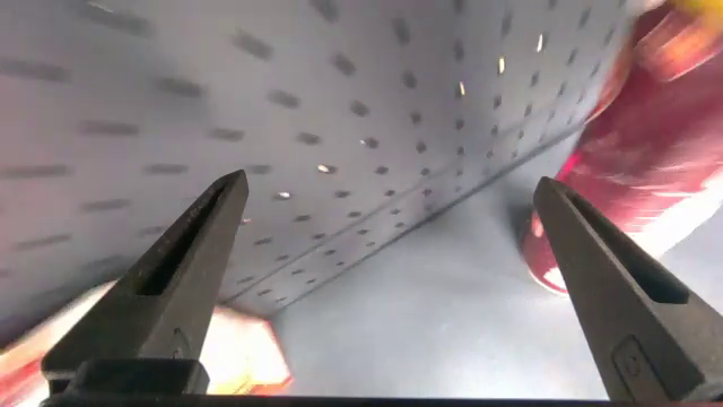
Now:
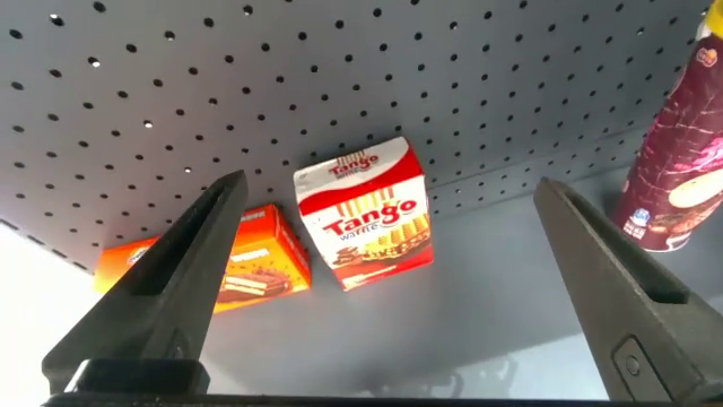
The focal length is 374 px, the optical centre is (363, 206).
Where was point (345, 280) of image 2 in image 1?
out of view
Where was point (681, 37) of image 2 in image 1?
out of view
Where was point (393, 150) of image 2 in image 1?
hidden
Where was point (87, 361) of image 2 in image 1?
on the gripper
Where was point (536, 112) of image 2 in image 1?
[377, 138]
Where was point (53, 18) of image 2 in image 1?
out of view
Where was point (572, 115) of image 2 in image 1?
[440, 124]
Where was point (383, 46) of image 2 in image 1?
out of view
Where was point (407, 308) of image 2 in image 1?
out of view
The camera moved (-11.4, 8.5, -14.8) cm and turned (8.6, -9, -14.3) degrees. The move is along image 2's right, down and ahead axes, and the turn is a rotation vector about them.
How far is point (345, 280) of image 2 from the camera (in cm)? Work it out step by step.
In image 1: out of view, so can't triangulate
Depth by eye ≈ 36.9 cm
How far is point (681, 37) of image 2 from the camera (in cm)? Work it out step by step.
In image 1: out of view, so can't triangulate
Depth by eye ≈ 30.9 cm
